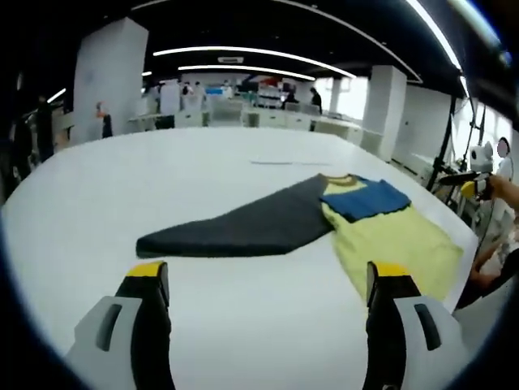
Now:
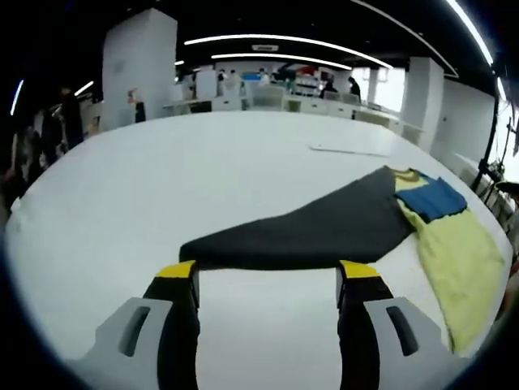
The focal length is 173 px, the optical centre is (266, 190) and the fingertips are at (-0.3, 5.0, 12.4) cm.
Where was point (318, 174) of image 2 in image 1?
[252, 184]
